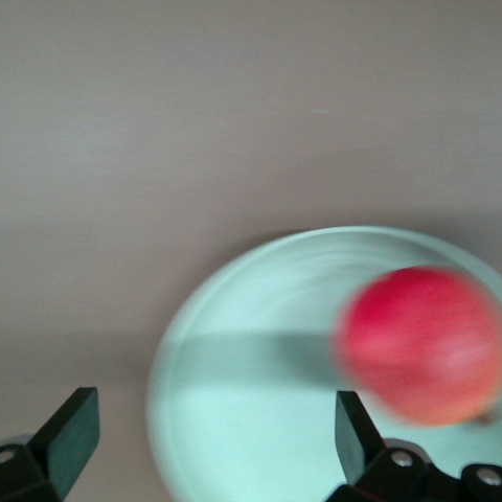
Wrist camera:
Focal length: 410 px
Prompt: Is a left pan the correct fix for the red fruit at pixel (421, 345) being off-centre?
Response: No.

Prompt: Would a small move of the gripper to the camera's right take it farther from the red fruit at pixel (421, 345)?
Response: No.

